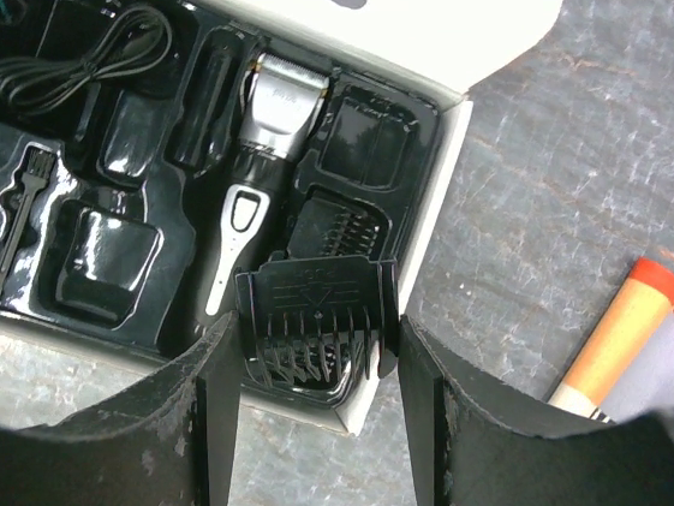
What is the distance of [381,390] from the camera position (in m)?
0.331

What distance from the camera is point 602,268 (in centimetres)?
35.6

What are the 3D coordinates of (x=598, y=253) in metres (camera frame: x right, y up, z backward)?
(0.198, 0.000, -0.356)

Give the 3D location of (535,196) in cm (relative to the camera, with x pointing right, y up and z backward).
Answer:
(14.5, 4.1, -34.7)

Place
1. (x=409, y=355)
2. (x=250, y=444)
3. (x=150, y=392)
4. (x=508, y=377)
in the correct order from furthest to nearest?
(x=508, y=377) → (x=250, y=444) → (x=409, y=355) → (x=150, y=392)

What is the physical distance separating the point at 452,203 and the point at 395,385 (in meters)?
0.238

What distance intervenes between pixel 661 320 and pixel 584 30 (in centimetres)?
22.1

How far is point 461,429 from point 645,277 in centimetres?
34.7

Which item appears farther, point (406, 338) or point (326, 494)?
point (326, 494)

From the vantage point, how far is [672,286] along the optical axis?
1.115 feet

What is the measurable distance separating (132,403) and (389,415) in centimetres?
27.6

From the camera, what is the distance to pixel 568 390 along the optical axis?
33.7cm

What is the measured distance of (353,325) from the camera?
0.477ft

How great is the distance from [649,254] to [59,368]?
1.416 ft

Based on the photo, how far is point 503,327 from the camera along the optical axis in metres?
0.345

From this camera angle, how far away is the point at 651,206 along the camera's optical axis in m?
0.362

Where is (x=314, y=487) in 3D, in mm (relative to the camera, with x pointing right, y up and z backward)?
(-16, -164, -324)

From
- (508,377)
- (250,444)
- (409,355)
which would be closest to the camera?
(409,355)

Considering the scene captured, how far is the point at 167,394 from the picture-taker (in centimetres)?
8.6

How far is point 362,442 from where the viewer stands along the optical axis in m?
0.329

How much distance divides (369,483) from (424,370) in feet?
0.892

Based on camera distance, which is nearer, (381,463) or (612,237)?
(381,463)
